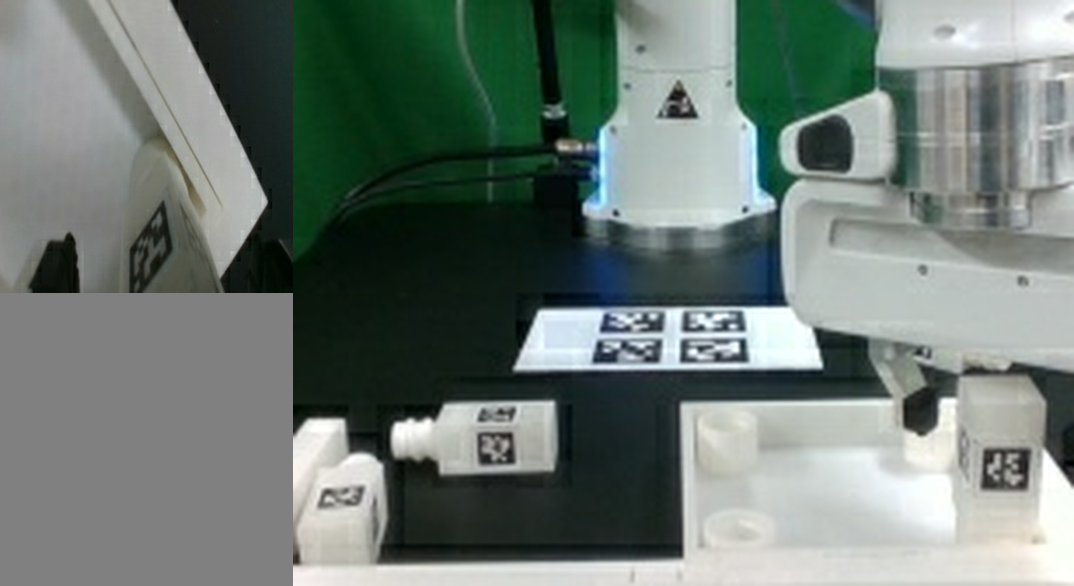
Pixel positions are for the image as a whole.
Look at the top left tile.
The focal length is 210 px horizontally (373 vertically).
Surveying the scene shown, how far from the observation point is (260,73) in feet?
0.454

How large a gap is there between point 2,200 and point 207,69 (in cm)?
14.3

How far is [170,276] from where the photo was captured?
0.220ft

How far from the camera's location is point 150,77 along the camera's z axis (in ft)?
0.342

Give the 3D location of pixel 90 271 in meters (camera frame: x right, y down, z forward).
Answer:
(-0.041, 0.051, 0.149)

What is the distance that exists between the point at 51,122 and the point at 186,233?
9.6cm

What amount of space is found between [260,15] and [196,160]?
70 mm

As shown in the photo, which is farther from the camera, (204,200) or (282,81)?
(282,81)

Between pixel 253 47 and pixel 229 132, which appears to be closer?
pixel 229 132

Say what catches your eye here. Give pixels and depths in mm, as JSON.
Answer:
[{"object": "leg", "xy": [160, 236], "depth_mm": 79}]

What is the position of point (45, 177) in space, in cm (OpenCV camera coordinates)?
(-6.7, 1.2, 13.5)

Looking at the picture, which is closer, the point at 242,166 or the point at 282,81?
the point at 242,166

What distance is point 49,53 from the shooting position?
0.403 feet

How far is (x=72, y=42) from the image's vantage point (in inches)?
4.84

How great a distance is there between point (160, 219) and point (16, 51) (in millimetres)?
102

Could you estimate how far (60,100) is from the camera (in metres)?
0.128

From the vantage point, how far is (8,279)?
0.146 metres

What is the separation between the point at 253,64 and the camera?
0.449ft
